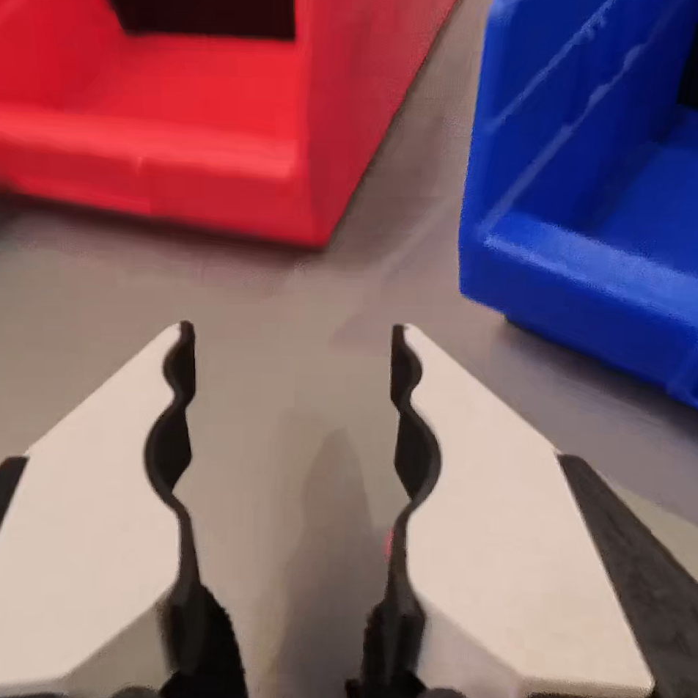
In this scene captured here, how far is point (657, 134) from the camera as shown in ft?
0.84

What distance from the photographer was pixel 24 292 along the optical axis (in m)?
0.24

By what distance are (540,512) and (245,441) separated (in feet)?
0.41

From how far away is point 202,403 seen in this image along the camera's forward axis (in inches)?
7.95

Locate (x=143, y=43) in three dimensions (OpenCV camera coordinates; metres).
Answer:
(-0.122, -0.176, 0.349)

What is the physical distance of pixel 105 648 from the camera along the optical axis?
0.06 metres

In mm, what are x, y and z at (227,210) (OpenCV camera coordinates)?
(-46, -50, 216)

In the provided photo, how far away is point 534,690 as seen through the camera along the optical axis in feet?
0.20

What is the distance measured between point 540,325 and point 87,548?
0.14 metres

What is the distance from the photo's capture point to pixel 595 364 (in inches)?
7.78

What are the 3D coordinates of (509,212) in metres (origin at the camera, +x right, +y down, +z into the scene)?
(0.043, -0.037, 0.170)

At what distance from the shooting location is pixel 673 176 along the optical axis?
0.24 m

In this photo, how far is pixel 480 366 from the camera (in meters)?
0.20

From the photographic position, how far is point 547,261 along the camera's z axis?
6.24 inches
